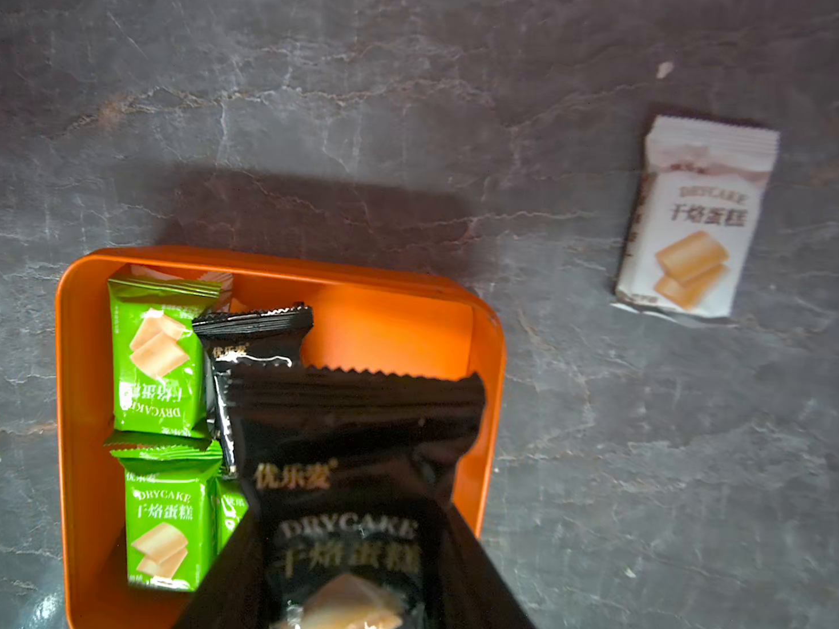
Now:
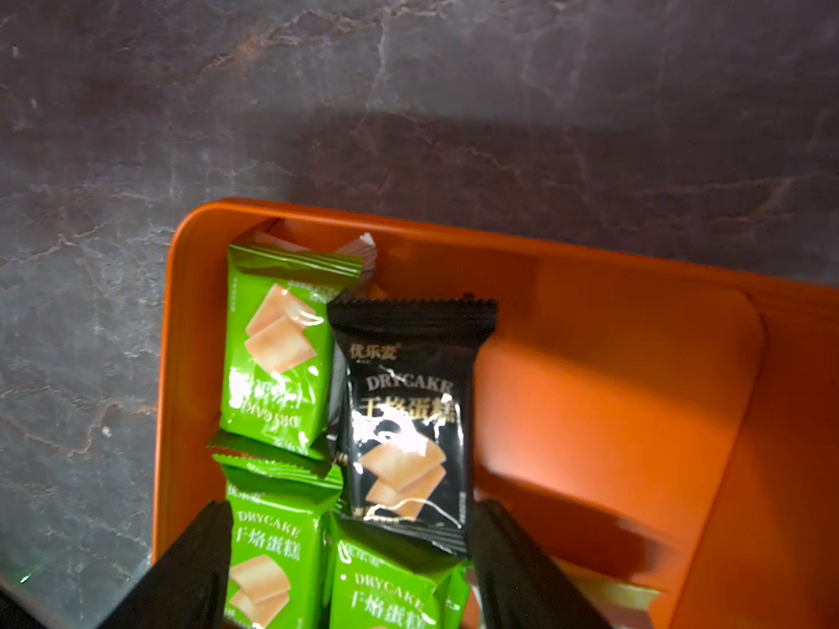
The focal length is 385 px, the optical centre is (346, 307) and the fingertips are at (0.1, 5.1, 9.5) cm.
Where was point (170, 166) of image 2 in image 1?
[44, 209]
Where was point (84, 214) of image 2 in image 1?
out of view
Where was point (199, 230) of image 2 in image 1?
[81, 275]
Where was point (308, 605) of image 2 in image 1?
[204, 553]
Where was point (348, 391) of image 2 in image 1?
[215, 383]
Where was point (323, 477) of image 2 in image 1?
[205, 451]
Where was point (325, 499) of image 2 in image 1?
[209, 468]
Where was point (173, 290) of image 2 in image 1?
[61, 325]
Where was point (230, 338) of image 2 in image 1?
[117, 355]
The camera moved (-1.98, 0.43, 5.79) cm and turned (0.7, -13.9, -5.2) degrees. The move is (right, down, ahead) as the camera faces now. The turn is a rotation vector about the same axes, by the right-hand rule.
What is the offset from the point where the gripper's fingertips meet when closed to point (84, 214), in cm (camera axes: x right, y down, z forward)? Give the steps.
Same point in image 1: out of view, so can't triangulate
Depth by eye ~ 21.9 cm
Right of the camera ~ -15.0 cm
Down from the camera ~ -5.0 cm
From the fingertips = (right, down, depth) - fingertips = (-15.0, -5.0, 21.9) - (0.1, 5.1, 9.5) = (-15.1, -10.1, 12.4) cm
If I closed now, would that point be between the fingertips? no
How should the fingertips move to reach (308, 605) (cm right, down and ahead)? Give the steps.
Same point in image 1: (204, 553)
Lens distortion: small
With the camera's turn undone = (204, 553) rotated by (-0.7, 13.9, 5.2) degrees = (282, 535)
Shift in y = 535 - 605 = -70 px
Pixels from centre = 535 - 307 = 228 px
Depth = (focal length * move down - pixels from centre * move ahead) / shift = (385 * 0.43 - 228 * 5.79) / (-70) = (165.55 - 1320.12) / (-70) = -1154.57 / (-70) = 16.5 cm
Right of the camera ~ -1.6 cm
Down from the camera ~ 12.0 cm
From the fingertips = (right, down, depth) - fingertips = (-1.6, 12.0, 16.5) - (0.1, 5.1, 9.5) = (-1.7, 6.9, 7.0) cm
If I closed now, would that point be between the fingertips? no
